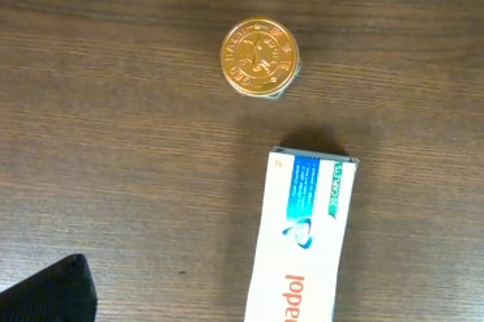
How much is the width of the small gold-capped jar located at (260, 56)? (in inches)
1.6
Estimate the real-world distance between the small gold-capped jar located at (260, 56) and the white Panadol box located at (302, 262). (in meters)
0.113
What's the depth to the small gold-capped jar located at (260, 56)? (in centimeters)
21.2
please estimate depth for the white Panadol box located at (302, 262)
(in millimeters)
231
